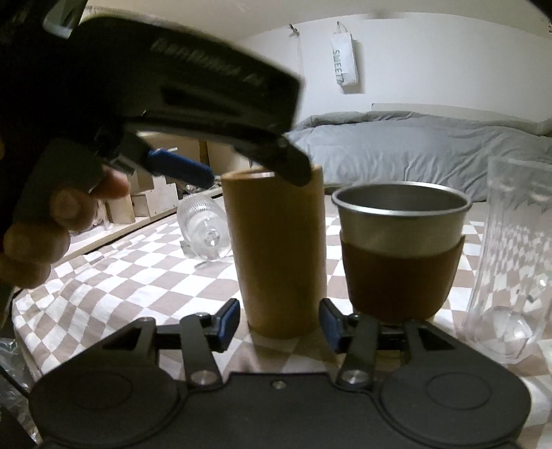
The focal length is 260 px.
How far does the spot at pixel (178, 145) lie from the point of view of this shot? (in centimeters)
110.5 cm
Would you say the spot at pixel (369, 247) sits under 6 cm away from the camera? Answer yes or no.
no
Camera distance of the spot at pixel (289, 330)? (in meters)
0.186 m
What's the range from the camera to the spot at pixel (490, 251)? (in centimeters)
12.8 cm
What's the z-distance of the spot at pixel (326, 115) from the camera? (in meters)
1.227 m
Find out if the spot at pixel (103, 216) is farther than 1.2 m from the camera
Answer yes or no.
no
